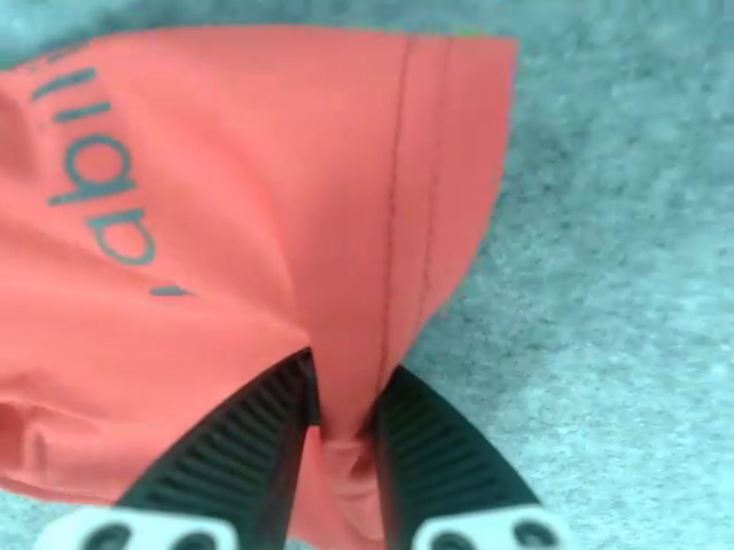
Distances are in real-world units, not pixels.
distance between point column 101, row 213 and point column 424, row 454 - 9.4 cm.
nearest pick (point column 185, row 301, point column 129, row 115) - Point column 129, row 115.
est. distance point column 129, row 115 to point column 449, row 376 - 11.3 cm.
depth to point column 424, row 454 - 9.5 cm.
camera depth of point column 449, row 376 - 16.2 cm.
